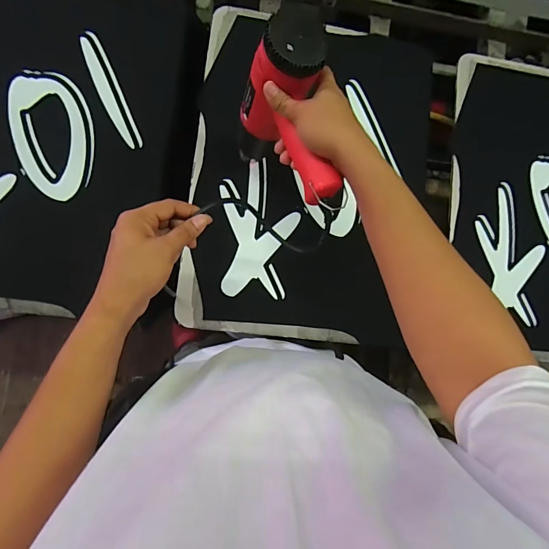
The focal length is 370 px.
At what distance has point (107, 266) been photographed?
0.35 meters

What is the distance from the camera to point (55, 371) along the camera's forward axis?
31.9 cm

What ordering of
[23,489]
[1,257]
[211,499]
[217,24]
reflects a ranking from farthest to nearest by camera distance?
1. [217,24]
2. [1,257]
3. [23,489]
4. [211,499]

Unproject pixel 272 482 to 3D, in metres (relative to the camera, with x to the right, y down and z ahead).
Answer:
(-0.001, 0.126, 0.225)

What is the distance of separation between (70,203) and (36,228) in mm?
62

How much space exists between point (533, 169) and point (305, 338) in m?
0.53

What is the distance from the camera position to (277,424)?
0.27m

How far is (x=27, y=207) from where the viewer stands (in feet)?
1.86

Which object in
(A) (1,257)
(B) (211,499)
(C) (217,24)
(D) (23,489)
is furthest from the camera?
(C) (217,24)

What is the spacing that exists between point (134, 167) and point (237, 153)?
0.17 meters

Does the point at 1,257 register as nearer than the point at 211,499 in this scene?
No

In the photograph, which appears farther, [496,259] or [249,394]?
[496,259]

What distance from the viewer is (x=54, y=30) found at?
59.8 centimetres

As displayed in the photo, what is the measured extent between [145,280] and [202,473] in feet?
0.58

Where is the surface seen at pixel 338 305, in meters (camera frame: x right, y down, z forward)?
(0.106, 0.051, 0.618)

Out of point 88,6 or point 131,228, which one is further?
point 88,6

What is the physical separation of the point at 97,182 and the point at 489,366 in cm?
58.3

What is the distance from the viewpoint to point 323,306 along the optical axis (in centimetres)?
61.9

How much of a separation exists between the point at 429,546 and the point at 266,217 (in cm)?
50.5

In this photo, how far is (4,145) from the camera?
57.3 cm

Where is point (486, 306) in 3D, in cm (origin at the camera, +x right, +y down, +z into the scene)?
(17.7, 2.7, 31.0)

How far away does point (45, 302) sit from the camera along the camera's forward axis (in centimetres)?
56.6

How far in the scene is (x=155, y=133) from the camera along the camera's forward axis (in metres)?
0.61
